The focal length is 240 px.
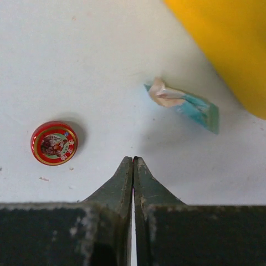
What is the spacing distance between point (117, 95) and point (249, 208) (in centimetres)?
12.4

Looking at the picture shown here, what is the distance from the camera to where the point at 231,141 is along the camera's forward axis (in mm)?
217

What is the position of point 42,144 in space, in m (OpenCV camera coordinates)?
(-0.050, 0.007, 0.131)

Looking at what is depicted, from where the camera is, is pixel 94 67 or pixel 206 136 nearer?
pixel 94 67

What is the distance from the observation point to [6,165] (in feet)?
0.436

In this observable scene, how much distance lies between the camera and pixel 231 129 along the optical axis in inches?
8.32

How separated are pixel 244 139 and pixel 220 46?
4.74 inches

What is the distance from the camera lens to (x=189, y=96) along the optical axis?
0.167 m

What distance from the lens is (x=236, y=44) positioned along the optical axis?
12.0 centimetres

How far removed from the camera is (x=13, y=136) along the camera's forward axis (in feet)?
0.426

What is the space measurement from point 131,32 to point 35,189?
0.364 ft

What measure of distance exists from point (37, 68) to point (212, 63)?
0.115 m

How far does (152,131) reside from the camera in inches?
6.75

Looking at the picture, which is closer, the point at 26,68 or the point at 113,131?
the point at 26,68

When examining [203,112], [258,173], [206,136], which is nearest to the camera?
[203,112]

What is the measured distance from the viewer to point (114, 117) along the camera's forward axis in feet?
0.505

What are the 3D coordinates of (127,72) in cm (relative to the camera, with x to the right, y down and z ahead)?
(-0.4, -3.7, 14.8)
